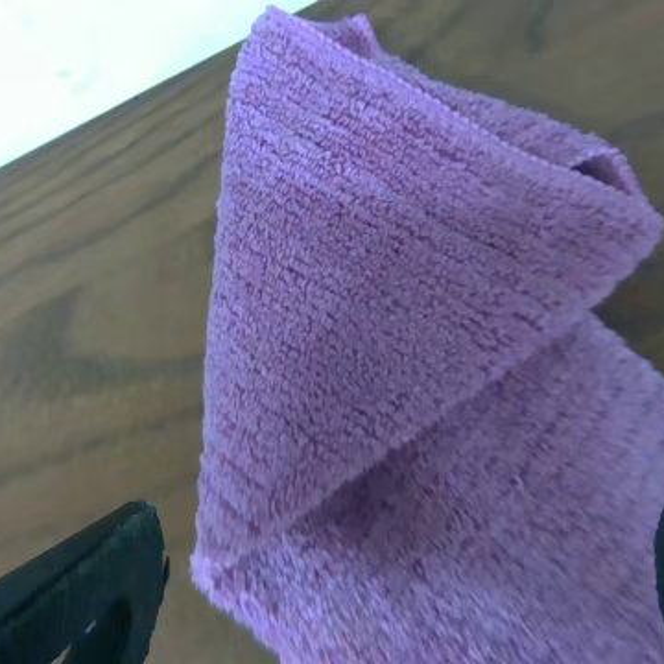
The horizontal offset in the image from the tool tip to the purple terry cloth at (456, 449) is 1.3 cm right.
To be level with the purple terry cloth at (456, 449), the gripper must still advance 4.5 cm.
